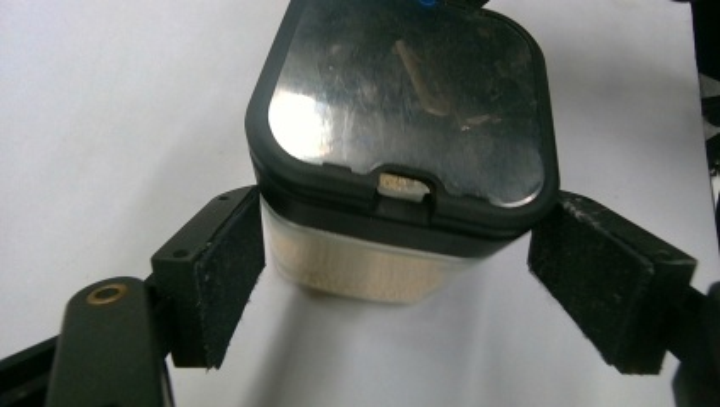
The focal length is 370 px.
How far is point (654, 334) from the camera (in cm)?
7.1
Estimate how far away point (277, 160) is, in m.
0.071
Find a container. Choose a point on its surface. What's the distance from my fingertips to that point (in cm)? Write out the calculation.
Where the fingertips would meet: at (393, 224), depth ≈ 11.2 cm
Container: at (398, 119), depth ≈ 9.0 cm
Forward = object depth - fingertip depth = 9.0 - 11.2 = -2.2 cm
Right of the fingertips ≈ -0.1 cm
Down from the fingertips ≈ -2.7 cm
Distance = sqrt(forward^2 + right^2 + down^2) = sqrt((-2.2)^2 + (-0.1)^2 + (-2.7)^2) = 3.5 cm
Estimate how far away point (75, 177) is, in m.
0.157
